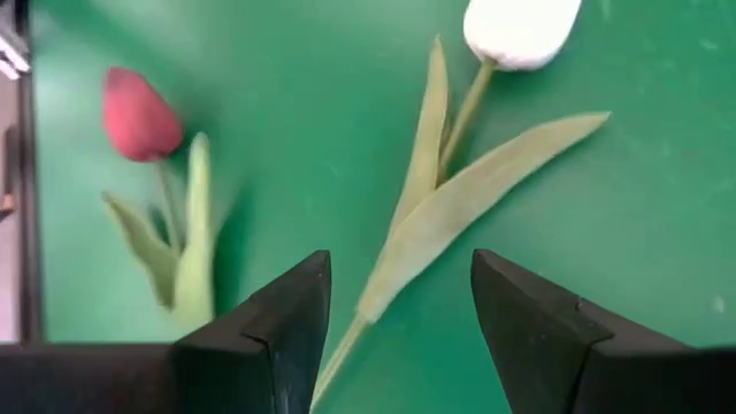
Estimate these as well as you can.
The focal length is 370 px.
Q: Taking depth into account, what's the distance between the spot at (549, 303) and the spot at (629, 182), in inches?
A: My estimate is 3.1 inches.
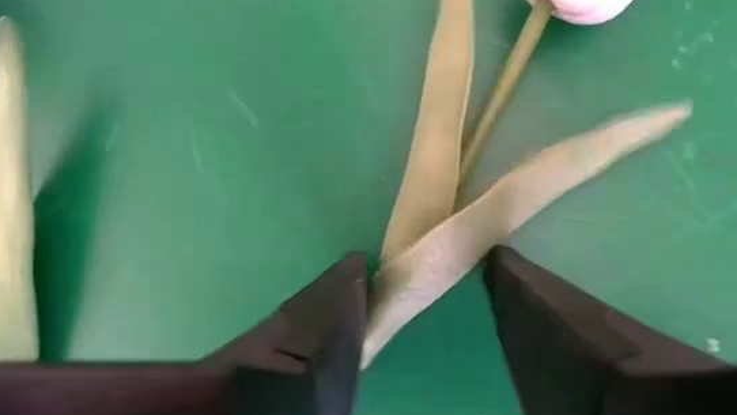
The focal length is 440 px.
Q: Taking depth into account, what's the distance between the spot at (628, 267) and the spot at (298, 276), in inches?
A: My estimate is 3.2 inches.
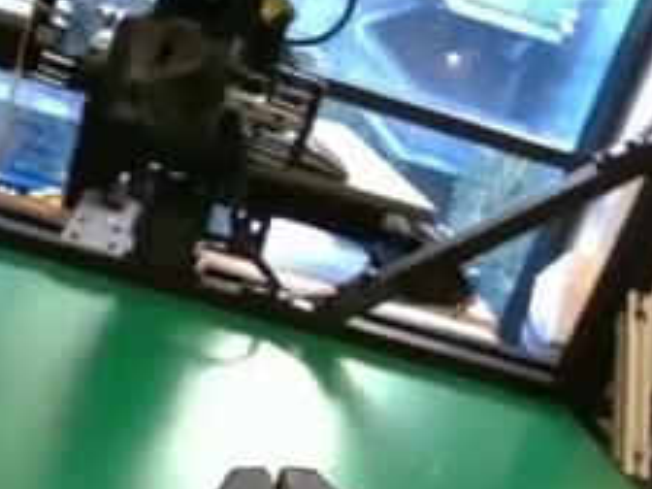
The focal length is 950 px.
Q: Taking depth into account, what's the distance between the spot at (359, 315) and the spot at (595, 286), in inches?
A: My estimate is 7.8 inches.
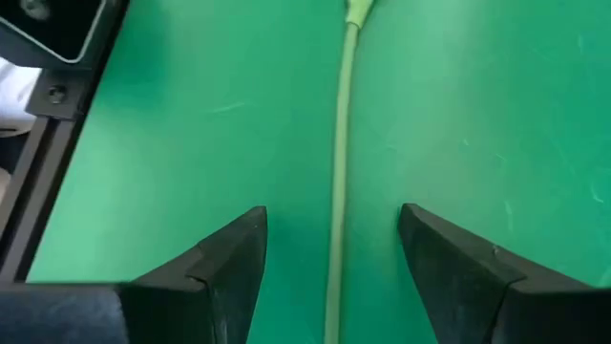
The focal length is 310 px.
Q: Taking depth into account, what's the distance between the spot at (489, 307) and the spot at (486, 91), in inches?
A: My estimate is 3.5 inches.
